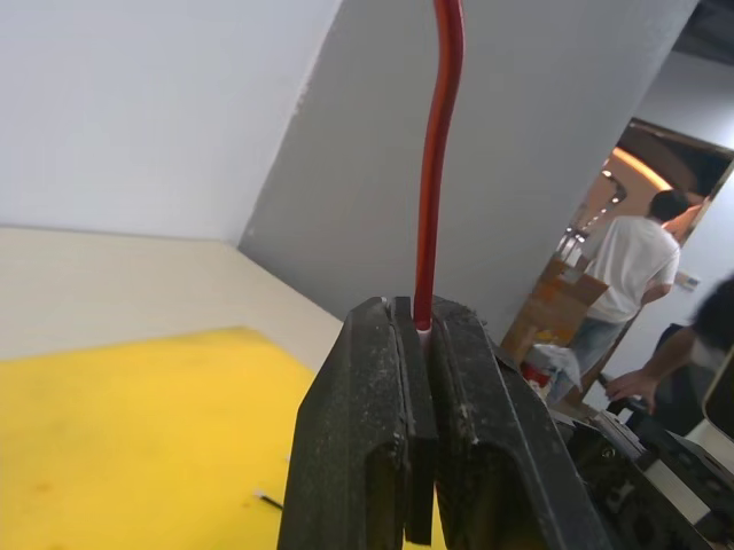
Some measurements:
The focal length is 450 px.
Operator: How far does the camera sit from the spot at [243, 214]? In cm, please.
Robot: 86.1
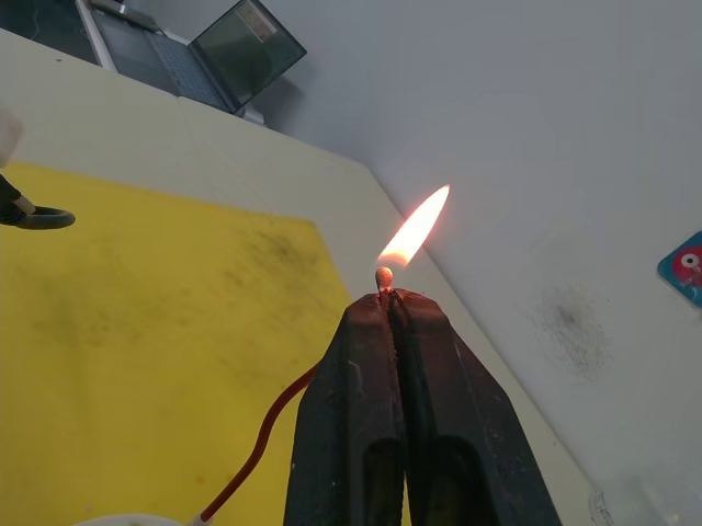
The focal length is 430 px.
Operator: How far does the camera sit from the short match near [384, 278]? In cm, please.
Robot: 11.0
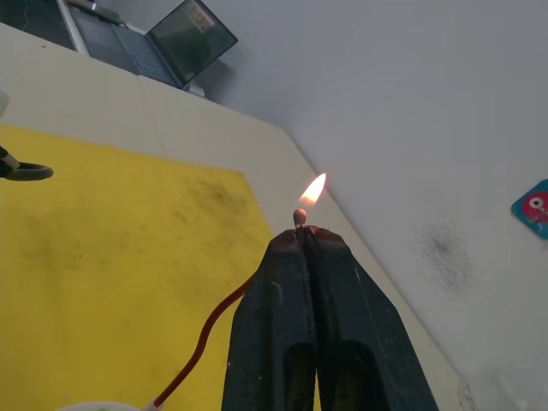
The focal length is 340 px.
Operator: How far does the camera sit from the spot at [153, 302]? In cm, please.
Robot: 28.2
